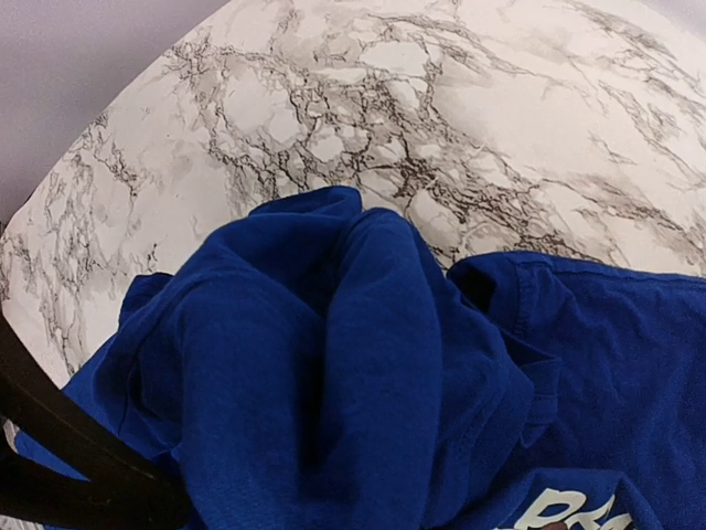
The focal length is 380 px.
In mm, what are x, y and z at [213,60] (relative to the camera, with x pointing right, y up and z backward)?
(-132, 203, -331)

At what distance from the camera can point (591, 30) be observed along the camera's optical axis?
230 mm

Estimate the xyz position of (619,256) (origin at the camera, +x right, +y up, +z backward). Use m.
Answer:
(0.153, 0.003, -0.174)

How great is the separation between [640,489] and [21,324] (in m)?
0.505

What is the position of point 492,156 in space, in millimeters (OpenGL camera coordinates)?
(91, 65, -215)

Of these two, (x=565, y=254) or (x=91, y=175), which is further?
(x=91, y=175)

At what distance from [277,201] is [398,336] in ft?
0.511

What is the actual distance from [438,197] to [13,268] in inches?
17.70

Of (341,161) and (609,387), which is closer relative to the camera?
(609,387)

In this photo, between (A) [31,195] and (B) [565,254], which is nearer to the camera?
(B) [565,254]

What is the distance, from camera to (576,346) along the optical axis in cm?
16.1

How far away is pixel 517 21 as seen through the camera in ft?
0.821

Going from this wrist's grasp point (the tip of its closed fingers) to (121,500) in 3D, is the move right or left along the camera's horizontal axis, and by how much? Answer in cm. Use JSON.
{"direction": "left", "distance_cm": 4.7}

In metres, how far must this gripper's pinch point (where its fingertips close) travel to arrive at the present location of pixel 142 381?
0.062

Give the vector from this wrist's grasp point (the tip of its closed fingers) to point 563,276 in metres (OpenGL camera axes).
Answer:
(0.111, 0.045, -0.079)

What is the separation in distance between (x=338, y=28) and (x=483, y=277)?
25.9cm

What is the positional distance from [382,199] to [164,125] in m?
0.228

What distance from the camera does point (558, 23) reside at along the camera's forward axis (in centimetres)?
24.0

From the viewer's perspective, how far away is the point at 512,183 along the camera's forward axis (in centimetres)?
20.6

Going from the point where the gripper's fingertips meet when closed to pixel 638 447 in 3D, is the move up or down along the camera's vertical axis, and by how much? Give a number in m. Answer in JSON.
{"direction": "down", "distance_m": 0.040}

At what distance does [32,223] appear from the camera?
0.337 m

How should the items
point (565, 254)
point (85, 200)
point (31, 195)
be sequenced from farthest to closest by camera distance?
point (31, 195) > point (85, 200) > point (565, 254)

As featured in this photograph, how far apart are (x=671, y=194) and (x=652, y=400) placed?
0.126m

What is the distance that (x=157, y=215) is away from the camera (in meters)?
0.272

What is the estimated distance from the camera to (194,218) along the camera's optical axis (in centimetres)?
26.0

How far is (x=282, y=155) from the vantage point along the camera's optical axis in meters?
0.257

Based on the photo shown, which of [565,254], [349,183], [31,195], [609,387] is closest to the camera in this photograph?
[609,387]
